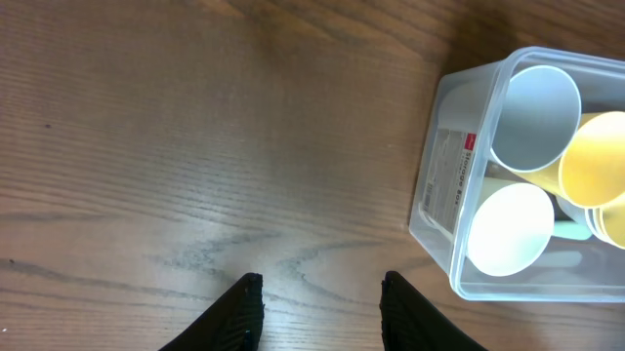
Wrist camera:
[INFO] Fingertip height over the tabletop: 19.9 cm
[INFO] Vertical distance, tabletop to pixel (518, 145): 6.6 cm
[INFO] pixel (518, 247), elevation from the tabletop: 8.7 cm
